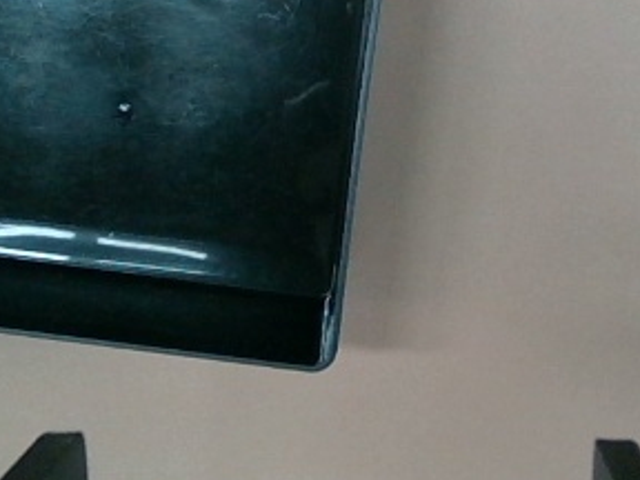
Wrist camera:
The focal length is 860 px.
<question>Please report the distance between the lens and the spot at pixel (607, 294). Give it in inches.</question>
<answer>Roughly 22.8in.</answer>
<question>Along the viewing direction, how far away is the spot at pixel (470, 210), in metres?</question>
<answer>0.574m.</answer>
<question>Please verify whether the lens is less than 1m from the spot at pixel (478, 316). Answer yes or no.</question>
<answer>Yes</answer>
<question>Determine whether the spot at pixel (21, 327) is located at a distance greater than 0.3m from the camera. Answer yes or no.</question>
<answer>Yes</answer>
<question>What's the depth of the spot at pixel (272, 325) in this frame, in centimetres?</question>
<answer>Maybe 55.1cm.</answer>
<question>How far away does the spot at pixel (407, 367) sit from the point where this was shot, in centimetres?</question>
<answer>Close to 60.7cm.</answer>
